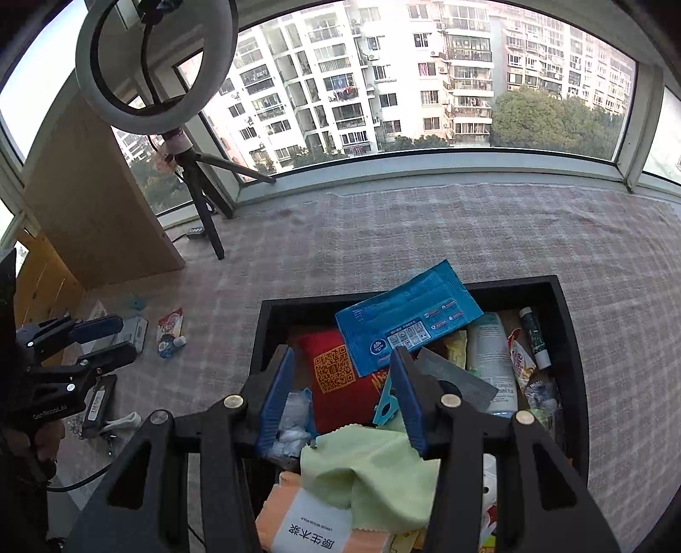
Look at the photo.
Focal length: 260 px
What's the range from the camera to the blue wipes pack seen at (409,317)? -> Estimated at 22.9 centimetres.
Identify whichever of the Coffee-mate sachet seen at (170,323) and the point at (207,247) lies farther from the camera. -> I'd go with the point at (207,247).
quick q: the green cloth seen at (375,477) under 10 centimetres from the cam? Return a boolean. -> false
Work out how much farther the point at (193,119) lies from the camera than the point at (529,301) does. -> 8.9 centimetres more distance.
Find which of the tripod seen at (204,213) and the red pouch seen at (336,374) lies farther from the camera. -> The tripod is further away.
